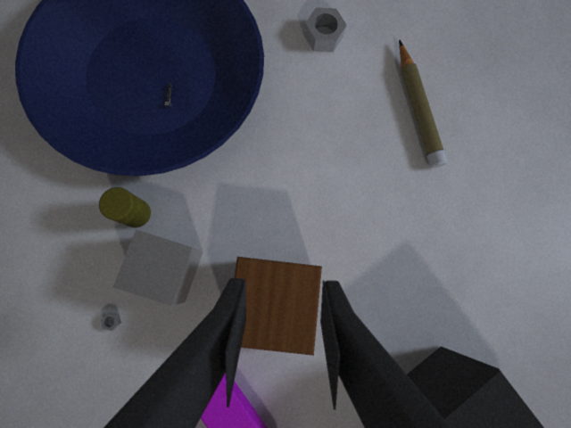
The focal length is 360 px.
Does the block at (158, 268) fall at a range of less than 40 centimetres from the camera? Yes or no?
yes
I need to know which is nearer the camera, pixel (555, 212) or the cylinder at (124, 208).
the cylinder at (124, 208)
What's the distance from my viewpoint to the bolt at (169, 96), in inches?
~9.7 inches
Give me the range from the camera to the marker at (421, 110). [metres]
~0.251 metres
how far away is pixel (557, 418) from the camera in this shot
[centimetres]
~22.9 centimetres
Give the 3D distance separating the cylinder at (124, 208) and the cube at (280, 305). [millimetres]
~104 millimetres
